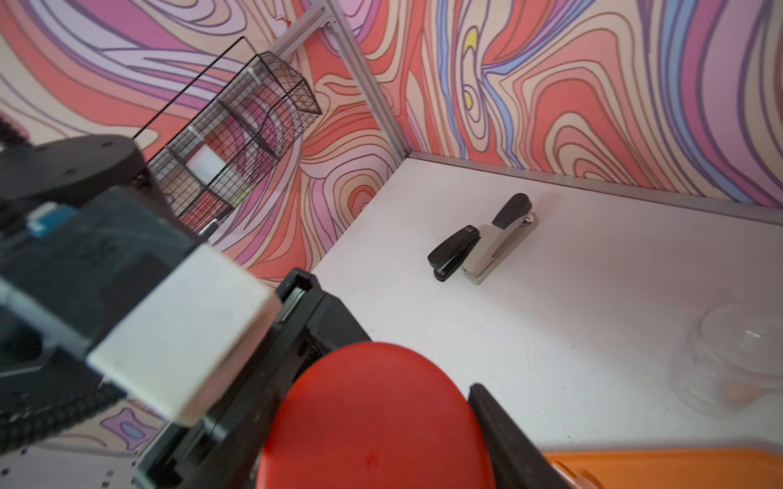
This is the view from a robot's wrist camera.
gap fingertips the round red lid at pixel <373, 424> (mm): 20
